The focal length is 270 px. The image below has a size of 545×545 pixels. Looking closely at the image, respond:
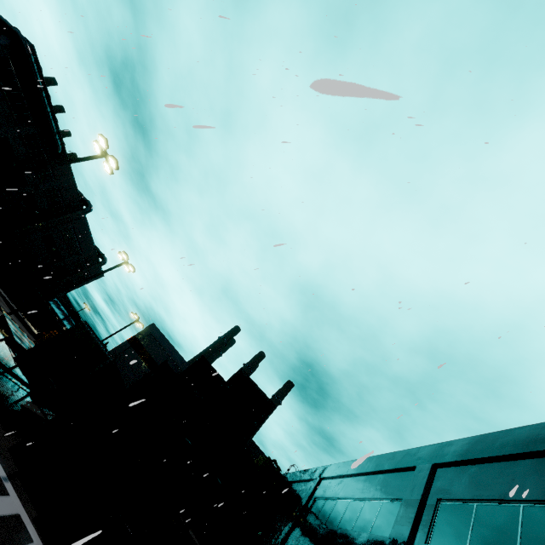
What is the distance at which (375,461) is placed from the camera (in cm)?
1447

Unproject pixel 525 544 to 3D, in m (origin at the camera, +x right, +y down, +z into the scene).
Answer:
(6.16, 6.61, 6.62)

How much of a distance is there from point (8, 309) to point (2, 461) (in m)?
41.8

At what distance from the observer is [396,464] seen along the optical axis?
12.8m

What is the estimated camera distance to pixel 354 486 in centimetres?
1483

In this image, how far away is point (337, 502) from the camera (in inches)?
602

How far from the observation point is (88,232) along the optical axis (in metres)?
49.5

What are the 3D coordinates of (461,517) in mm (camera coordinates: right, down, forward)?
(5911, 7672, 8539)

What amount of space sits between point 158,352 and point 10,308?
1128 inches

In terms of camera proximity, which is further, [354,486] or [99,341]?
[354,486]

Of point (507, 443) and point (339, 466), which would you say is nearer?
point (507, 443)

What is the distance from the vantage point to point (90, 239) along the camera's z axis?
167ft

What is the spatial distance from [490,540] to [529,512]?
4.28ft

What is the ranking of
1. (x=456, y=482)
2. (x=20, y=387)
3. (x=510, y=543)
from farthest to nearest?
1. (x=20, y=387)
2. (x=456, y=482)
3. (x=510, y=543)

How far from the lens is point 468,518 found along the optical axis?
8.31 metres

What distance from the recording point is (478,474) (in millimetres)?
9016

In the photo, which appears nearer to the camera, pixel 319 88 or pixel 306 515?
pixel 319 88

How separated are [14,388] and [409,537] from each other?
1991 cm

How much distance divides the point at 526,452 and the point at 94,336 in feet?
55.2

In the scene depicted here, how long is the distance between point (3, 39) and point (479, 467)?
50450mm

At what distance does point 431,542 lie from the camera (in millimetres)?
8742

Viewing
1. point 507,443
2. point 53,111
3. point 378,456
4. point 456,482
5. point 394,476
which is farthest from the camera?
point 53,111

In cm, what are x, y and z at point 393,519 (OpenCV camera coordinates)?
(483, 980, 1084)
